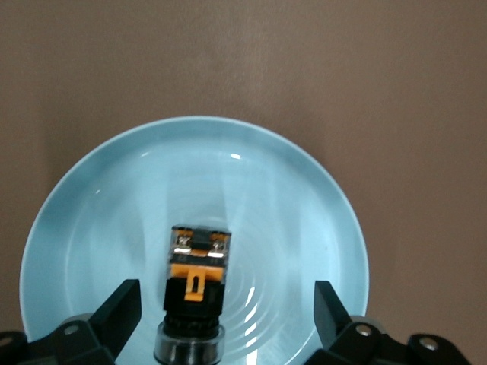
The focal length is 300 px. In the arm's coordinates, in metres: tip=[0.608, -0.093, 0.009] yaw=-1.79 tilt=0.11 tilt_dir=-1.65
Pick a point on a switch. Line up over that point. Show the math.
Switch: at (196, 293)
Going straight down, the gripper lands at: (226, 289)
Error right in the image ~ -0.015 m
Error up in the image ~ 0.014 m
Image right, in the arm's axes = (cos(yaw), sin(yaw)) = (cos(-1.79), sin(-1.79)) = (-0.217, -0.976)
Image up, in the arm's axes = (-sin(yaw), cos(yaw)) = (0.976, -0.217)
Move = error right * image right + error up * image up = -0.015 * (-0.217, -0.976) + 0.014 * (0.976, -0.217) = (0.017, 0.012) m
Goal = tip + move = (0.608, -0.093) + (0.017, 0.012) = (0.625, -0.081) m
Length of the move = sqrt(0.017**2 + 0.012**2) = 0.021 m
Lined up before the move (within 0.02 m)? 0.021 >= 0.02, so no
